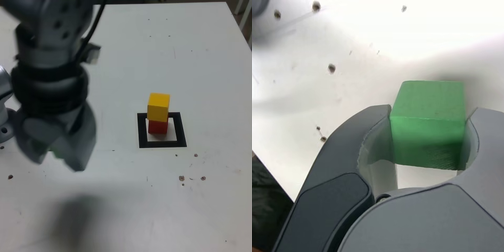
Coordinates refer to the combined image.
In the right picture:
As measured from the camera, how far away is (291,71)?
275 mm

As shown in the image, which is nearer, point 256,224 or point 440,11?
point 440,11

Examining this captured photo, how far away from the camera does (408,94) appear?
0.389 feet

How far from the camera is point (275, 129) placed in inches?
13.41

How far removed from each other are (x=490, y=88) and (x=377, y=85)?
131 mm

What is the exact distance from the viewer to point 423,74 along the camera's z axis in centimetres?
23.2

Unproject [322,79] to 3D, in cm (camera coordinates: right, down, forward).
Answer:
(-7.1, -6.0, 27.0)

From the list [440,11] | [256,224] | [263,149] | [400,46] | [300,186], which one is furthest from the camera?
[256,224]

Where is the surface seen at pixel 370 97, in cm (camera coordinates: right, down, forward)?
(-0.9, -3.6, 26.6)

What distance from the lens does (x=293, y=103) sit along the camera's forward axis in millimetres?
303

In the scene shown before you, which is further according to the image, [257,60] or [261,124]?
[261,124]

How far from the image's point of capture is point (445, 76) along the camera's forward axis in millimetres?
226

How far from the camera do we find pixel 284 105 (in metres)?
0.309

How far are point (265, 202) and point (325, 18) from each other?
0.541 m

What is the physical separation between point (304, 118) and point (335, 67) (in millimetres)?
100

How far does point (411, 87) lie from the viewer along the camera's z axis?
12.4cm

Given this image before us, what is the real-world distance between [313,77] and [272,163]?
0.692 ft

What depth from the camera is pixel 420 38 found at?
213 mm

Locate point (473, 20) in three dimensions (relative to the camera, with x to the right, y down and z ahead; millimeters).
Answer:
(93, -102, 192)

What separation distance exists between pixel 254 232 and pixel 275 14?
1.724 feet

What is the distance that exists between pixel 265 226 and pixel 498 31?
2.149 ft

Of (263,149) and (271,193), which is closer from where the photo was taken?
(263,149)

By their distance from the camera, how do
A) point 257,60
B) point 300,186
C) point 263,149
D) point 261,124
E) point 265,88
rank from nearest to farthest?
point 257,60
point 265,88
point 261,124
point 263,149
point 300,186
